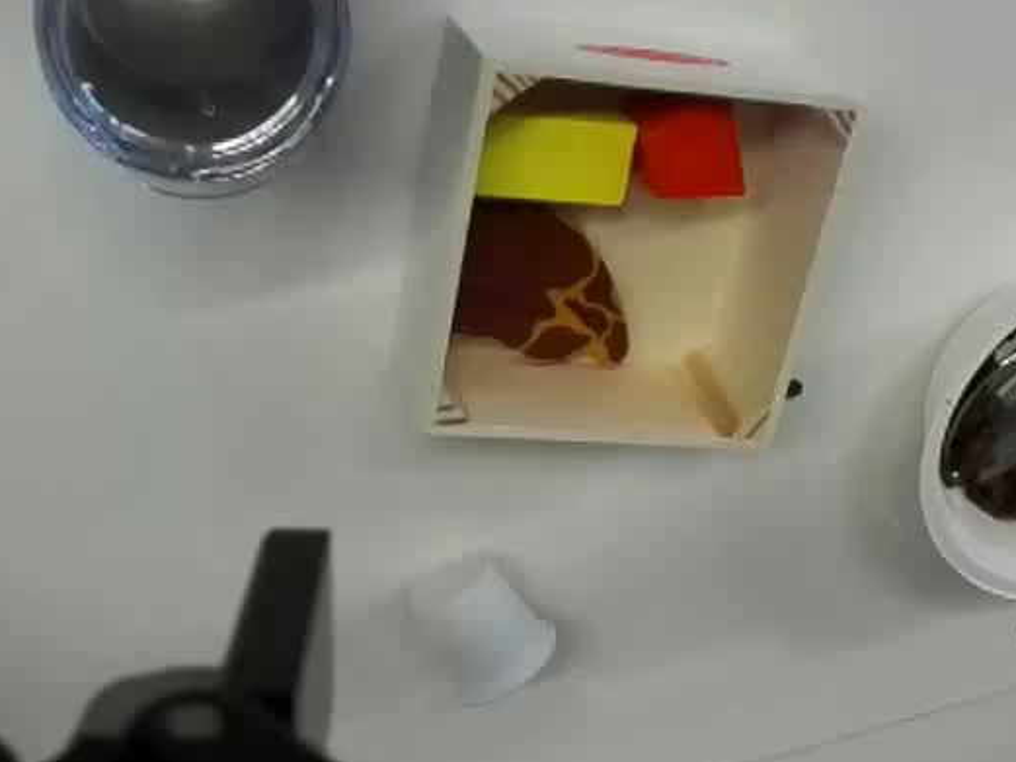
**Question:** Hey, how wide's the small white cup near (x=480, y=626)?
**Answer:** 0.051 metres

**Question:** Guess how far the small white cup near (x=480, y=626) is from the lens.
**Answer:** 0.582 metres

